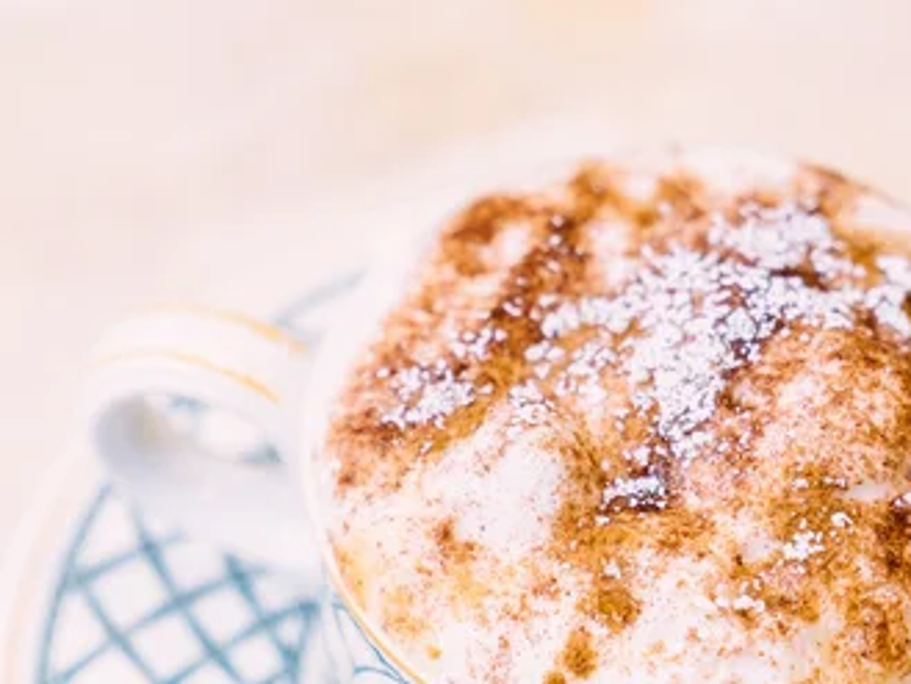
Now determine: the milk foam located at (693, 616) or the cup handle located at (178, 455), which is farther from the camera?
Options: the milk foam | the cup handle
the cup handle
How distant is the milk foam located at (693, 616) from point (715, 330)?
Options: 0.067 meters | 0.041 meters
0.041 meters
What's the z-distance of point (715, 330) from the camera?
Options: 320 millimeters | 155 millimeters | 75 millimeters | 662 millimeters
320 millimeters
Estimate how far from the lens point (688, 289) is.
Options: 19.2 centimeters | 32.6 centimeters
32.6 centimeters
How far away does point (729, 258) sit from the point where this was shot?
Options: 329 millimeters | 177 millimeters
329 millimeters
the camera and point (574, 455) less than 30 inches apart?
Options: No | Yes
Yes
